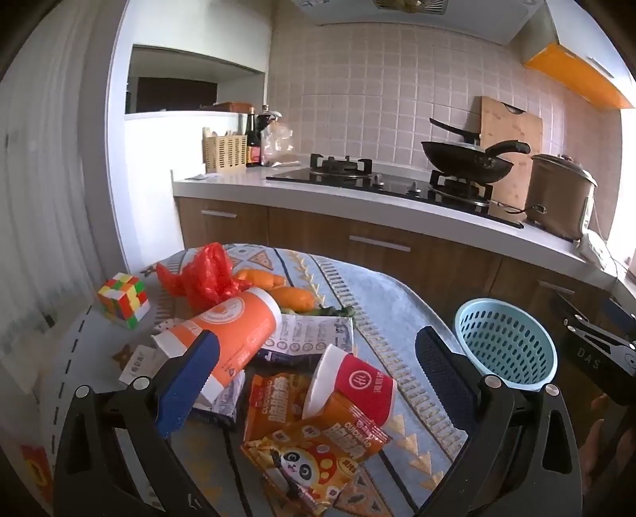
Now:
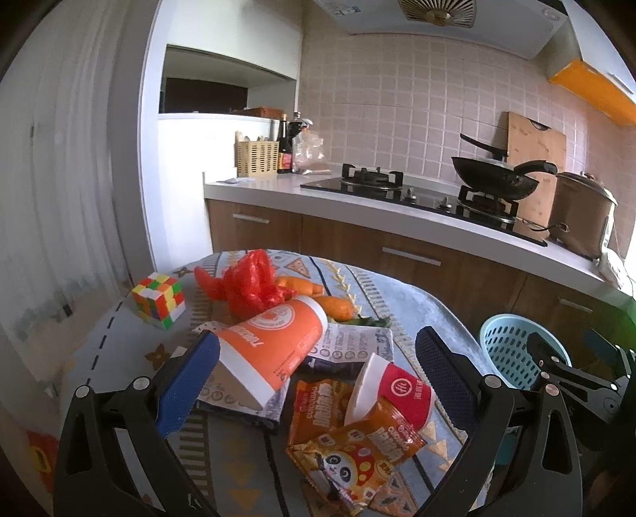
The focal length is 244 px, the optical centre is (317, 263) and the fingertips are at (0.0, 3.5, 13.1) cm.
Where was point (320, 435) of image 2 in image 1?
[274, 431]
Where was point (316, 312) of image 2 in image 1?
[267, 304]
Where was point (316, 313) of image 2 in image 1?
[267, 305]
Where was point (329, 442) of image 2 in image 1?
[284, 438]
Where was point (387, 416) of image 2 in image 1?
[343, 412]
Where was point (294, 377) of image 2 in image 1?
[249, 371]
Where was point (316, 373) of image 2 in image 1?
[273, 366]
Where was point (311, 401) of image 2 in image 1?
[266, 396]
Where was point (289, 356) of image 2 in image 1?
[237, 351]
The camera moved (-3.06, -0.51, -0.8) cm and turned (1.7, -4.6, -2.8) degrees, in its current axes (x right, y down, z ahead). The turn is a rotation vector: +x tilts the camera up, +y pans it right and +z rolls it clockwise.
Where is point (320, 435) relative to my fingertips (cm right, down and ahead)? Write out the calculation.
Match in image 1: (274, 431)
Lens distortion: too large to triangulate
Depth ~ 17.3 cm
Right of the camera ~ 0.2 cm
Down from the camera ~ 14.8 cm
From the fingertips = (right, down, depth) - fingertips = (0.2, 14.8, 17.3) - (0.0, 3.5, 13.1) = (0.2, 11.3, 4.2) cm
Between the fingers? no
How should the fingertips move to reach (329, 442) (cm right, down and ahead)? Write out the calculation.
Match in image 1: (284, 438)
Lens distortion: too large to triangulate
Depth ~ 16.4 cm
Right of the camera ~ 1.0 cm
Down from the camera ~ 14.9 cm
From the fingertips = (right, down, depth) - fingertips = (1.0, 14.9, 16.4) - (0.0, 3.5, 13.1) = (1.0, 11.4, 3.3) cm
Between the fingers? no
